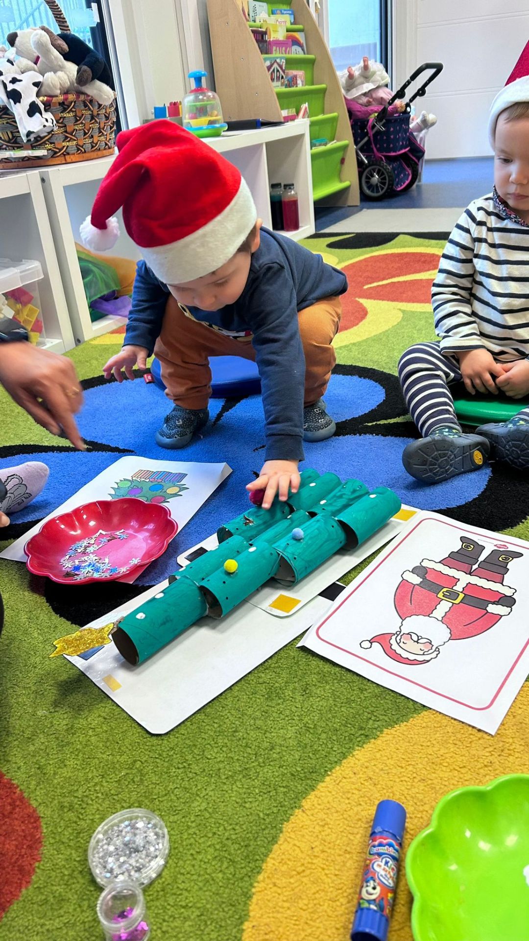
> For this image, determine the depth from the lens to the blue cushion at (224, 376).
around 6.4 ft
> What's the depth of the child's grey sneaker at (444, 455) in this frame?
around 5.0 ft
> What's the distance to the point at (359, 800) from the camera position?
around 3.5 ft
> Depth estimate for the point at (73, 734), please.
around 3.8 ft
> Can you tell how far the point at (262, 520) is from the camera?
around 4.6 ft
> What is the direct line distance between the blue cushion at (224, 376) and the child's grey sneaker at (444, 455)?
around 1.9 ft
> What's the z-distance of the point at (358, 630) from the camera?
around 4.1 ft
